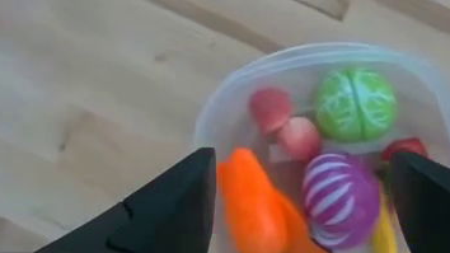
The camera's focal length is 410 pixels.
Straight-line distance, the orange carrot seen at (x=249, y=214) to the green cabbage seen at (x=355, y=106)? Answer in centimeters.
about 8.9 cm
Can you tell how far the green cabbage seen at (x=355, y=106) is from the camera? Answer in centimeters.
about 24.8 cm
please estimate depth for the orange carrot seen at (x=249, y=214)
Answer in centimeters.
about 24.3 cm
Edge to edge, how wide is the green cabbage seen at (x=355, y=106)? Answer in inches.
about 2.0 in
